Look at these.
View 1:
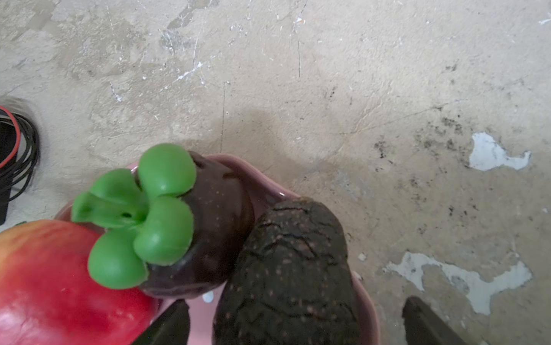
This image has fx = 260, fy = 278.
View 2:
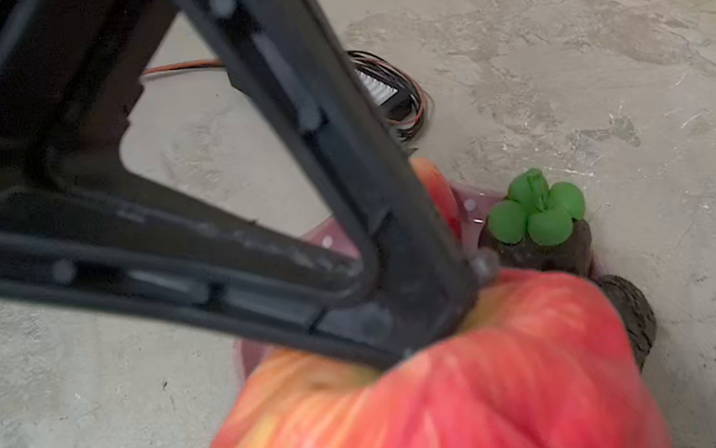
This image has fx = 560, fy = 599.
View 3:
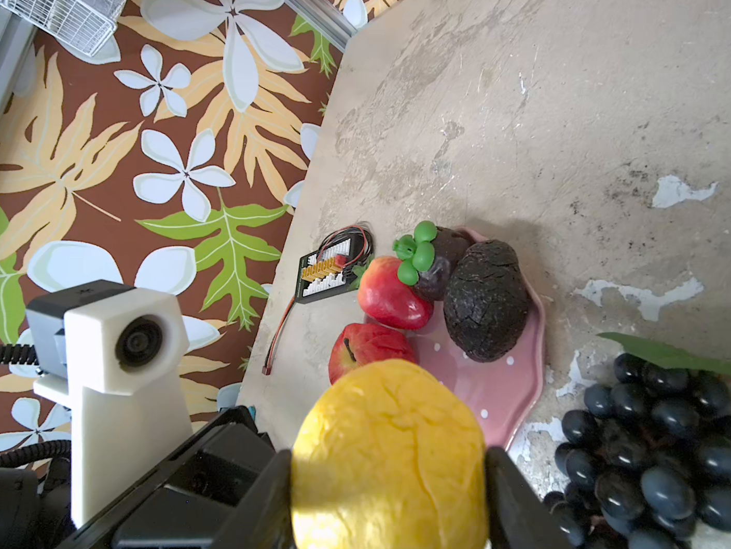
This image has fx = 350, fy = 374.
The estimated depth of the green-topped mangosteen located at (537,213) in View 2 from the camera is 0.263 m.
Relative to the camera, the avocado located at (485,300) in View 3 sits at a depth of 0.226 m.
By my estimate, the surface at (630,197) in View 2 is 0.353 m from the camera.
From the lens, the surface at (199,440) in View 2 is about 0.294 m away.
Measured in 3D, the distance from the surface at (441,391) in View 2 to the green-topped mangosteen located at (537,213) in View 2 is 0.212 m.
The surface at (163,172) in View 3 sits 0.574 m from the camera.
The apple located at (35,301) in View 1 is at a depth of 0.109 m.
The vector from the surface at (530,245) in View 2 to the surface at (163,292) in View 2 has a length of 0.214 m.
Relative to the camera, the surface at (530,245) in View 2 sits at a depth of 0.263 m.
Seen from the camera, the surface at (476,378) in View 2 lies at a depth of 0.068 m.
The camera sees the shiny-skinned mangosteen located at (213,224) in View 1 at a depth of 0.097 m.
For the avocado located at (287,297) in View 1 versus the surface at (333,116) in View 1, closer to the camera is the avocado located at (287,297) in View 1.
